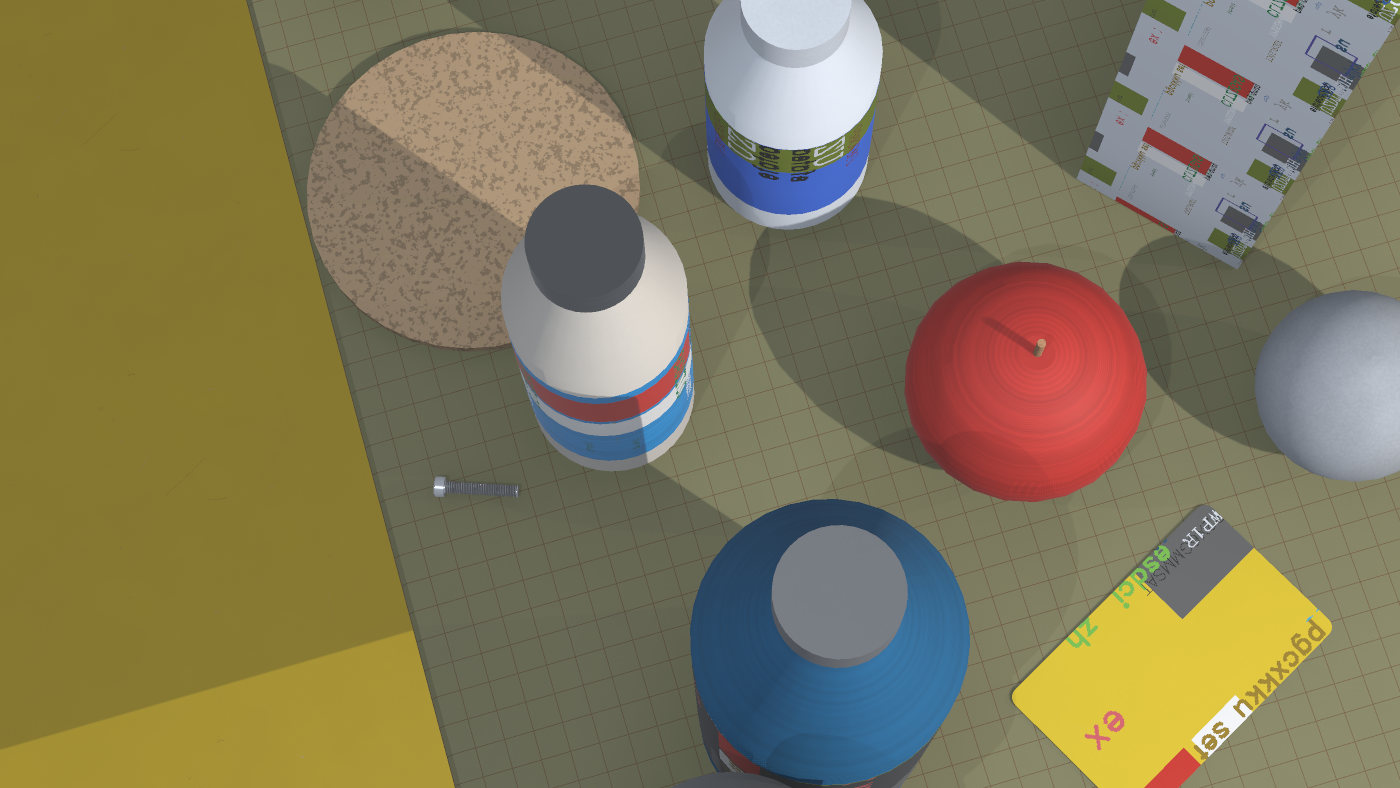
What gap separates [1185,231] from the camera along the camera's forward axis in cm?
78.6

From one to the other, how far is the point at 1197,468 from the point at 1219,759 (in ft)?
0.291

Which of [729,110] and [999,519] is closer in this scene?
[729,110]

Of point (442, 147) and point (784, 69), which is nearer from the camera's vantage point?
point (784, 69)

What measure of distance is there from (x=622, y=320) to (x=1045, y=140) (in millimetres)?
204

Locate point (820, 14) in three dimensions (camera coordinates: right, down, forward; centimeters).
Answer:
(3.2, -10.2, 68.2)

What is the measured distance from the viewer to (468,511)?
0.776 m

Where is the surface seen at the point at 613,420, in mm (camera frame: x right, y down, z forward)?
(-24, 7, 715)

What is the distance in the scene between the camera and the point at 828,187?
766 mm

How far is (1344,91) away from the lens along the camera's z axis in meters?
0.645

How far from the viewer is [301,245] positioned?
1496mm

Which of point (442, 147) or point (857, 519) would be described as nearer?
point (857, 519)

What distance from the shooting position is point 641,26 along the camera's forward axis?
0.814m

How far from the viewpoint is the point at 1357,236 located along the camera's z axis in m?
0.793

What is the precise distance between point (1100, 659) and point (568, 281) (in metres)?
0.226

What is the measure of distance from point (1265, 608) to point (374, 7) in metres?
0.338

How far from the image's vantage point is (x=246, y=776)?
4.654ft
